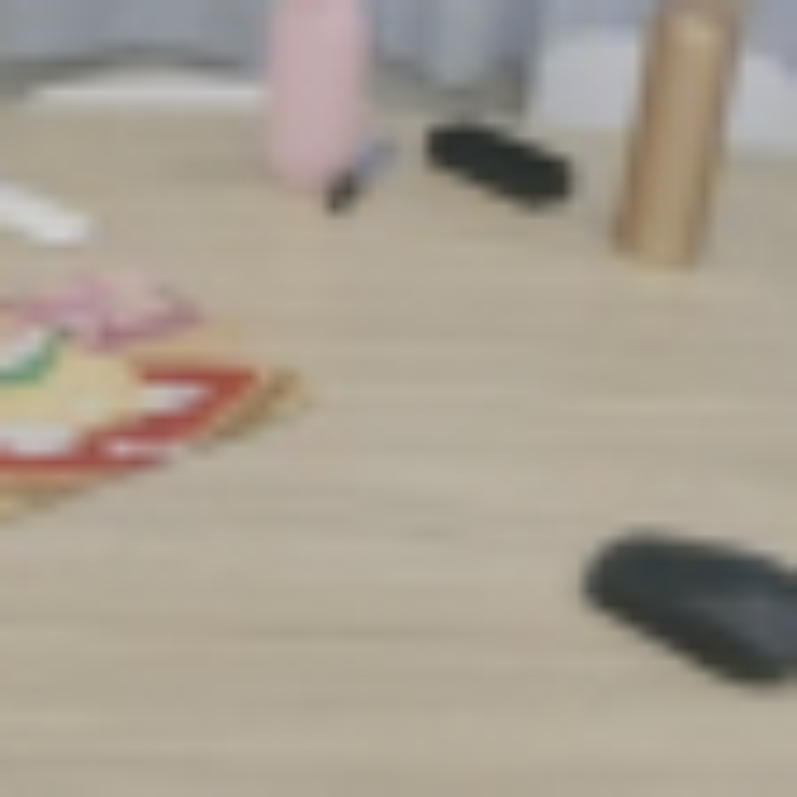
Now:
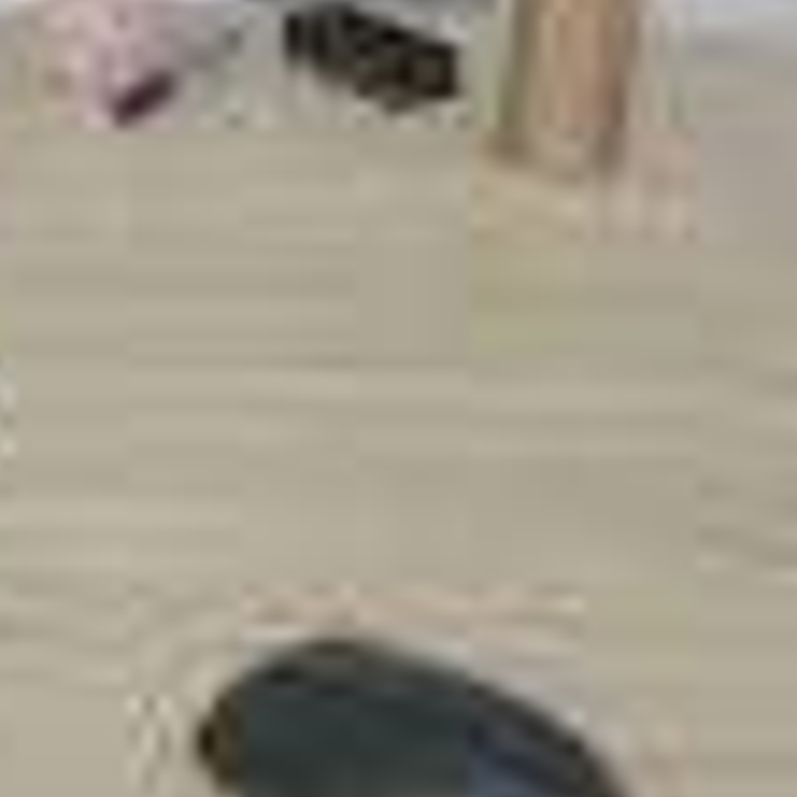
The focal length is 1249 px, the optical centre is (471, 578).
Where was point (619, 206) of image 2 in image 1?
[705, 284]
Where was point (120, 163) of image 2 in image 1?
[341, 241]
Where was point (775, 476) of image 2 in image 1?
out of view
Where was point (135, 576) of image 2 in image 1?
[501, 507]
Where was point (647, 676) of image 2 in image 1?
out of view
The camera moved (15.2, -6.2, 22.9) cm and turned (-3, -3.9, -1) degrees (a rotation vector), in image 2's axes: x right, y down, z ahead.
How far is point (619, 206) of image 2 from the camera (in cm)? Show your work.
Match in image 1: (705, 284)
Lens distortion: too large to triangulate
Depth by eye ≈ 58.2 cm
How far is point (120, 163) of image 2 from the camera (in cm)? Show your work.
Match in image 1: (341, 241)
Lens distortion: too large to triangulate
Depth by eye ≈ 57.6 cm
